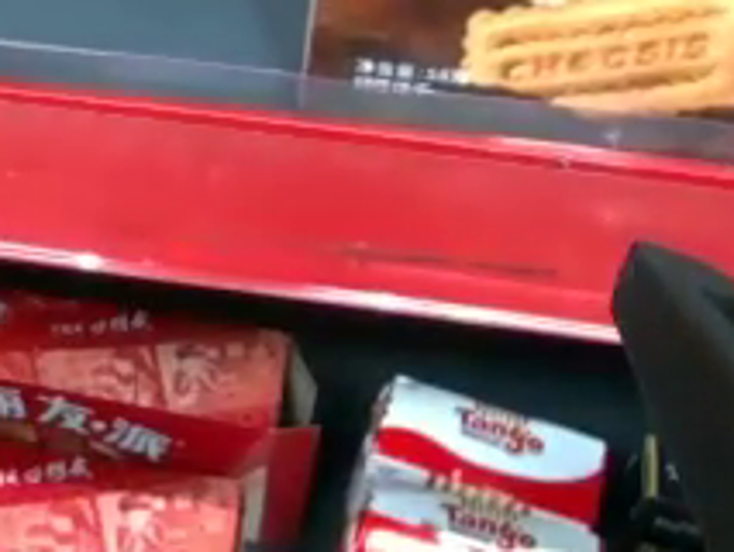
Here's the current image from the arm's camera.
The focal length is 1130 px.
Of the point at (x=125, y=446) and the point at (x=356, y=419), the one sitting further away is the point at (x=356, y=419).
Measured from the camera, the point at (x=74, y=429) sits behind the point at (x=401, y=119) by 31.2 centimeters.
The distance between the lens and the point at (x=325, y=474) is 62.3 centimeters.
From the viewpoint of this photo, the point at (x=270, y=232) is 24.4 centimeters away.
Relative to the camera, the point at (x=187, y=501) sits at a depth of 50.7 centimeters.
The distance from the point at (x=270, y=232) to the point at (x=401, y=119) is 3.6 centimeters.
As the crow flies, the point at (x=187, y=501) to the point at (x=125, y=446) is 6.0 centimeters.
